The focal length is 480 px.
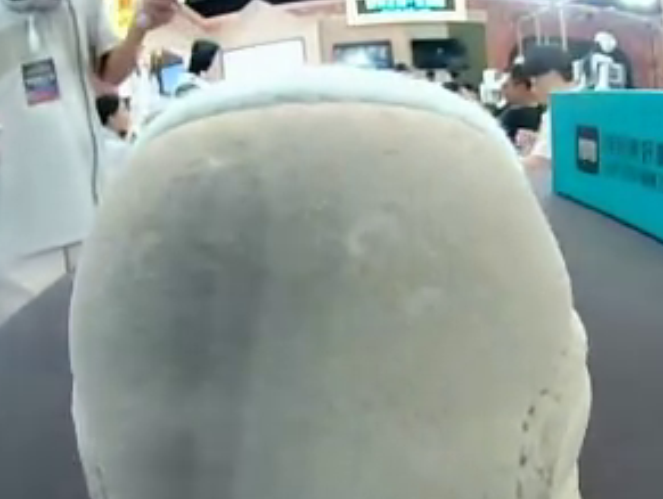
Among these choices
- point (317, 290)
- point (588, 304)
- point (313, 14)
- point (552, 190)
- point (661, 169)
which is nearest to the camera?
point (317, 290)

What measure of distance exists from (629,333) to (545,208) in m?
0.324

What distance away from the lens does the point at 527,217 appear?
0.054 metres

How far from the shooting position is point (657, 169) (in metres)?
0.360

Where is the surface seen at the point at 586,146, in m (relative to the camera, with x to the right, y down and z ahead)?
(0.288, -0.132, 0.494)

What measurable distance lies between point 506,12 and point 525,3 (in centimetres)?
28.3

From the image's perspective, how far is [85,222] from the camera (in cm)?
87.2

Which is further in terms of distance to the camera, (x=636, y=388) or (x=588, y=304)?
(x=588, y=304)

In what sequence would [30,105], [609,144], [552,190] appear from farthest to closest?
1. [30,105]
2. [552,190]
3. [609,144]

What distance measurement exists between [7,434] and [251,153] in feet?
0.846

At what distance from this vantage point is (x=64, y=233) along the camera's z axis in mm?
829

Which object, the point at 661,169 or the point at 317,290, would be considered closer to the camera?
the point at 317,290

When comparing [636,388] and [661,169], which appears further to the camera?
[661,169]

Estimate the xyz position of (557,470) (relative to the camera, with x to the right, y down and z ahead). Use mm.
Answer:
(28, 27, 50)

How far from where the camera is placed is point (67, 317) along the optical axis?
383mm

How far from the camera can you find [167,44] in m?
5.157

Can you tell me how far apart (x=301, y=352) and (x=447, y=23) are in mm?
6478

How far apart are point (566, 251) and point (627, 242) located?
70 mm

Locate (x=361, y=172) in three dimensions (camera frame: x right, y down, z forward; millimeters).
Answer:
(3, -8, 50)

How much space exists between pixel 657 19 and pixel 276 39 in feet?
15.977

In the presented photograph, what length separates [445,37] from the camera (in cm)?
566.6

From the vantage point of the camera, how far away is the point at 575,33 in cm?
513.3

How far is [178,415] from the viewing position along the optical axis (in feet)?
0.161
